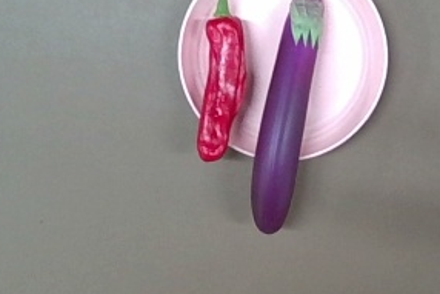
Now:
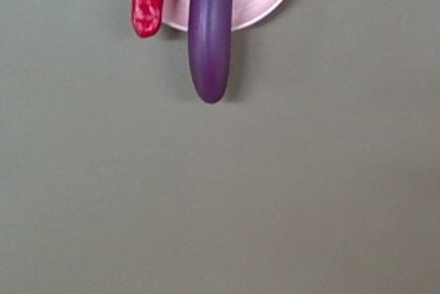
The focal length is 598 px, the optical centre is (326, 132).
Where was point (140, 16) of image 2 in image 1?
[207, 139]
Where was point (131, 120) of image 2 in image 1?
[179, 237]
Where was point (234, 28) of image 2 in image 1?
[302, 157]
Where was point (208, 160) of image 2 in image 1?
[254, 285]
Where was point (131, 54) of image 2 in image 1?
[190, 175]
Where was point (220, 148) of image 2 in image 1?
[268, 274]
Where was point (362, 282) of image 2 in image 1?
out of view
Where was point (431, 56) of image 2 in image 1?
out of view
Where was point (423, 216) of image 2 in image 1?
out of view
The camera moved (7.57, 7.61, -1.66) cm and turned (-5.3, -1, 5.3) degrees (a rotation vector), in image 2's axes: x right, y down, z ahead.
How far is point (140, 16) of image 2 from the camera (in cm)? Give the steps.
In image 1: (207, 139)
Lens distortion: small
With the camera's turn undone = (207, 139) rotated by (5.3, 1, -5.3) degrees = (216, 94)
Parallax in y = 94 − 16 = 78 px
Pixels from centre = 94 − 132 = -38 px
Depth = (focal length × move down − pixels from centre × move ahead) / parallax = (598 × 7.61 − (-38) × (-1.66)) / 78 = (4550.78 − 63.08) / 78 = 4487.7 / 78 = 57.5 cm
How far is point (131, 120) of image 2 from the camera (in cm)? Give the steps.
In image 1: (179, 237)
Lens distortion: small
With the camera's turn undone = (179, 237) rotated by (5.3, 1, -5.3) degrees = (199, 193)
Parallax in y = 193 − 120 = 73 px
Pixels from centre = 193 − 132 = 61 px
Depth = (focal length × move down − pixels from centre × move ahead) / parallax = (598 × 7.61 − 61 × (-1.66)) / 73 = (4550.78 − (-101.26)) / 73 = 4652.04 / 73 = 63.7 cm
